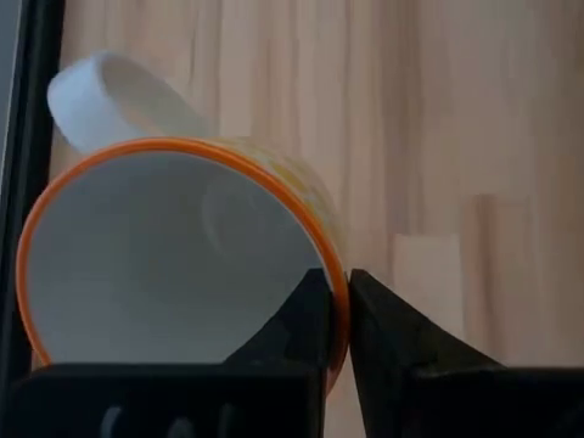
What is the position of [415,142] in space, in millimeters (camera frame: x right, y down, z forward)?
(83, -51, 263)

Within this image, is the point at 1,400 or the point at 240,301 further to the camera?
the point at 1,400

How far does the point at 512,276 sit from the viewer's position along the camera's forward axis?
0.240 metres

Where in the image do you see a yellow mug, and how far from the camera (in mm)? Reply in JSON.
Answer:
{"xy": [177, 260], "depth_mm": 144}

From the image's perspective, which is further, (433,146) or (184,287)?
(433,146)

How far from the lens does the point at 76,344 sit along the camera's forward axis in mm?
119

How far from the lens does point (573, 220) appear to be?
0.785 ft

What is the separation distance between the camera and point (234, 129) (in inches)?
11.21

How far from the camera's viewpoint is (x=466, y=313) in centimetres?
24.1

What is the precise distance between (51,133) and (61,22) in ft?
0.305

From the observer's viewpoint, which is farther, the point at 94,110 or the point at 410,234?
the point at 410,234

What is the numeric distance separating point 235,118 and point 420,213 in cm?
14.5

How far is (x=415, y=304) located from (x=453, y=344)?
19.3 centimetres

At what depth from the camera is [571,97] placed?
25.1 cm

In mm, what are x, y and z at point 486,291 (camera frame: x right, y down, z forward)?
(122, 45, 242)

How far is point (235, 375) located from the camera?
35mm

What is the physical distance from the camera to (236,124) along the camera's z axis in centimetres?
28.5

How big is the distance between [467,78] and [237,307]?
0.224 m
